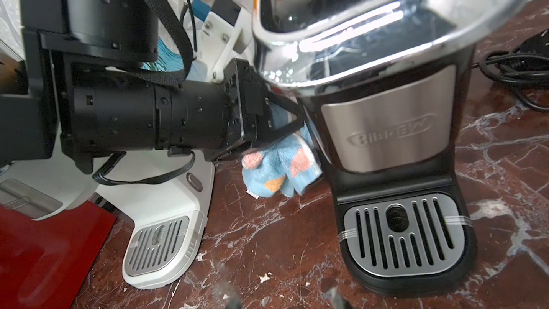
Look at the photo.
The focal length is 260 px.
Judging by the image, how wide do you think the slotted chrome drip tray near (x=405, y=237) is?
6.7 cm
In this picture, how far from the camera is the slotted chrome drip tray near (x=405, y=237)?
23.7 cm
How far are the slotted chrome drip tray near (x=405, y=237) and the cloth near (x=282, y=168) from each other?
13.0 cm
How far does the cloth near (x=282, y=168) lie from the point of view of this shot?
26.6 cm
